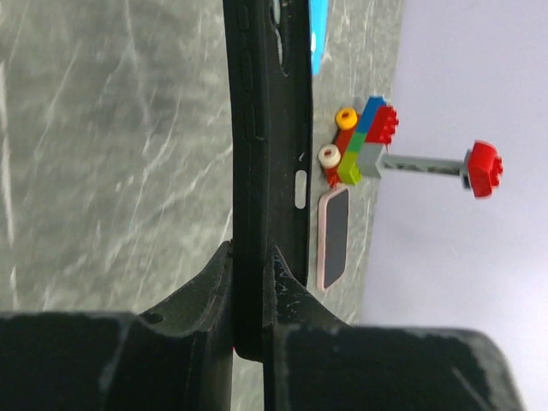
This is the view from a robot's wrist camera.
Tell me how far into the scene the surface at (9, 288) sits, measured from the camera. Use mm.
215 mm
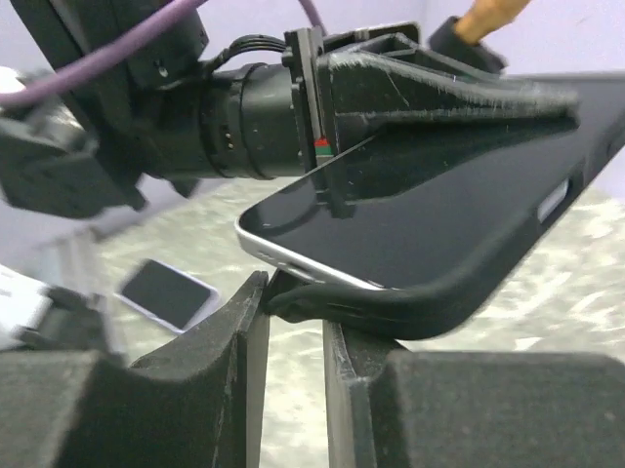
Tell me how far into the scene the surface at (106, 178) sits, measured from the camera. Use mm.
214 mm
